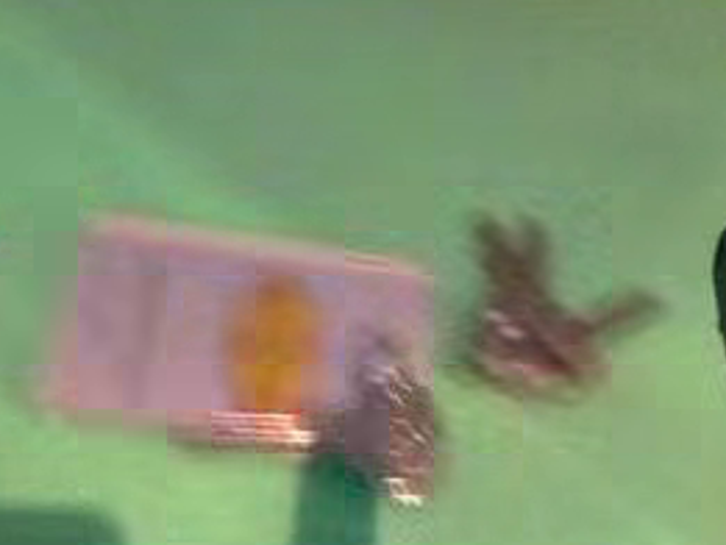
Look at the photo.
Q: Who is nearer to the camera, pixel column 680, row 126 or pixel column 324, row 215?
A: Pixel column 324, row 215
Q: Who is nearer to the camera, pixel column 129, row 126 or pixel column 413, row 20?
A: Pixel column 129, row 126
Q: Who is nearer to the camera, pixel column 248, row 95 or pixel column 84, row 301?
A: Pixel column 84, row 301
Q: Give me the direct distance from pixel column 248, row 95 to pixel column 324, row 215. Round it.
A: 5cm
